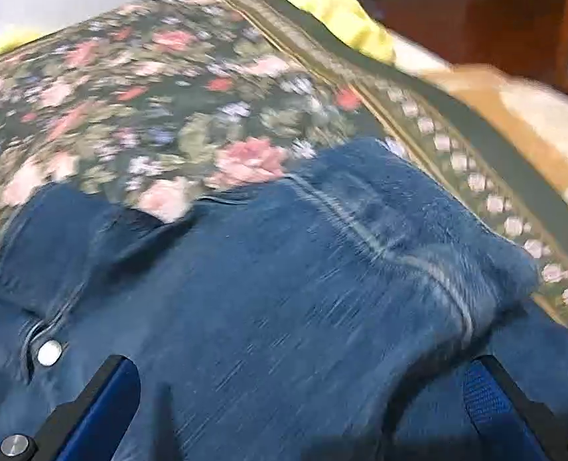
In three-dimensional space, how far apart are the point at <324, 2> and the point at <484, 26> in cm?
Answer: about 142.1 centimeters
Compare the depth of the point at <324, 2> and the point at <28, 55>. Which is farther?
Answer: the point at <28, 55>
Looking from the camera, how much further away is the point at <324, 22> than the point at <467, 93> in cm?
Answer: about 15.4 centimeters
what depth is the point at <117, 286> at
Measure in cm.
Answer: about 26.2 centimeters
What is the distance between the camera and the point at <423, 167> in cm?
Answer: about 25.0 centimeters
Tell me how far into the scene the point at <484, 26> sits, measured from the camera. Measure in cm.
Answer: about 145.6 centimeters
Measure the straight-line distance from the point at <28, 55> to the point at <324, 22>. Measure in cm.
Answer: about 51.7 centimeters
